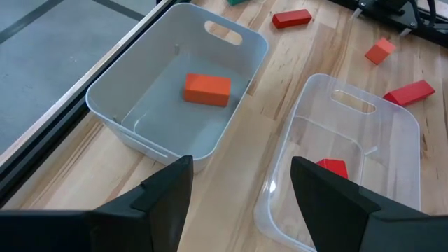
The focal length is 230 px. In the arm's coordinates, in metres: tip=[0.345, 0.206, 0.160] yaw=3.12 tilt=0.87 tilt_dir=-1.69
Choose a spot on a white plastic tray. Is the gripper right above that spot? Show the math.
White plastic tray: pixel (140, 105)
Going straight down, the gripper lands at: (216, 219)
Error right in the image ≈ -0.108 m
Error up in the image ≈ 0.142 m
Image right, in the arm's axes = (cos(yaw), sin(yaw)) = (cos(3.12), sin(3.12)) = (-1.000, 0.022)
Image up, in the arm's axes = (-sin(yaw), cos(yaw)) = (-0.022, -1.000)
Move = error right * image right + error up * image up = -0.108 * (-1.000, 0.022) + 0.142 * (-0.022, -1.000) = (0.105, -0.144) m
Goal = tip + move = (0.345, 0.206) + (0.105, -0.144) = (0.450, 0.062) m
Distance to move = sqrt(0.105^2 + (-0.144)^2) = 0.178 m
Lined up (within 0.02 m)? 0.178 >= 0.02, so no
